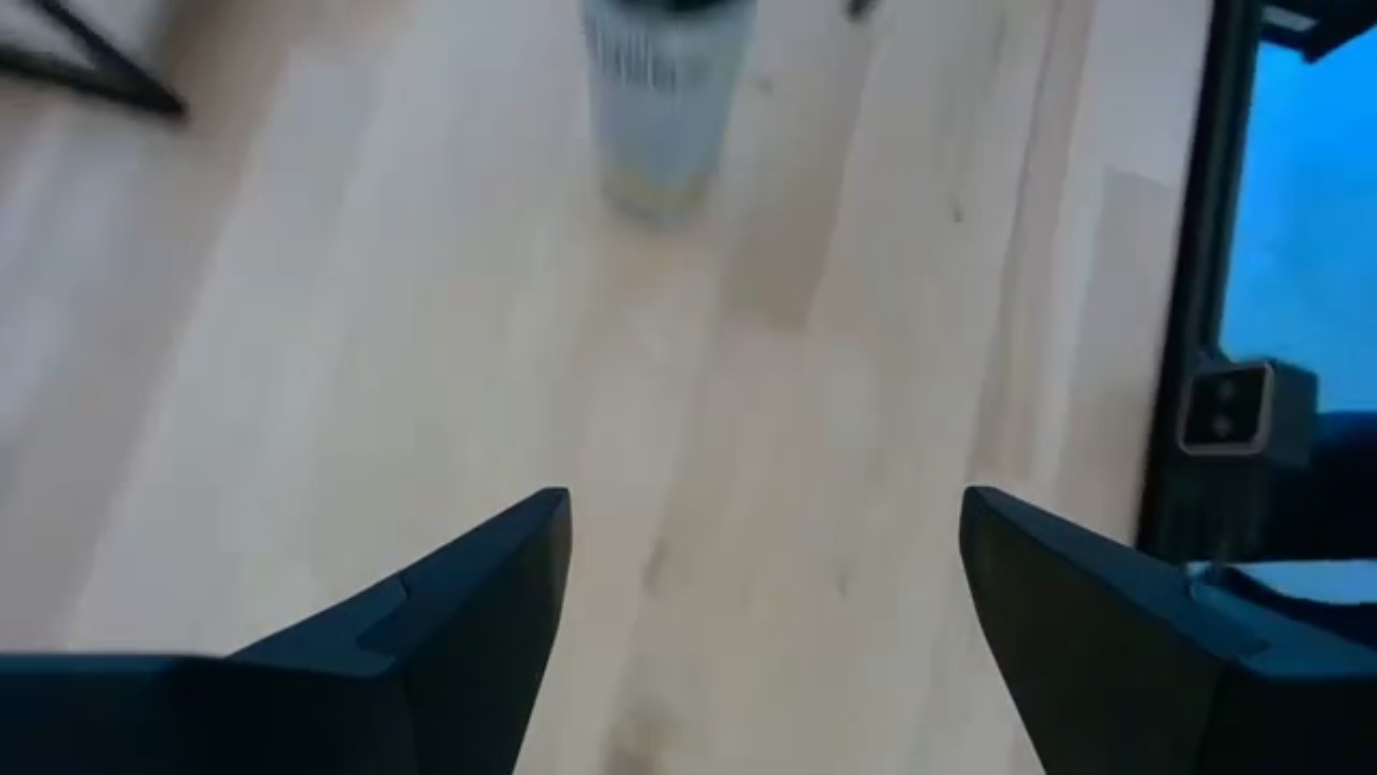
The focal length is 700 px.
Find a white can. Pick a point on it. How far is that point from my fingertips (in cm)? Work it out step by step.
Where the fingertips would meet: at (759, 517), depth ≈ 11.0 cm
White can: at (668, 44), depth ≈ 22.1 cm
Forward = object depth − fingertip depth = 22.1 − 11.0 = 11.1 cm
Right of the fingertips ≈ -1.9 cm
Down from the fingertips ≈ -13.1 cm
Total distance = √(forward² + right² + down²) = √(11.1² + (-1.9)² + (-13.1)²) = 17.3 cm
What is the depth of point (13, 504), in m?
0.301
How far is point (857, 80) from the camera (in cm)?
37.0
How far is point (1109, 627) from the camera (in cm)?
7.2
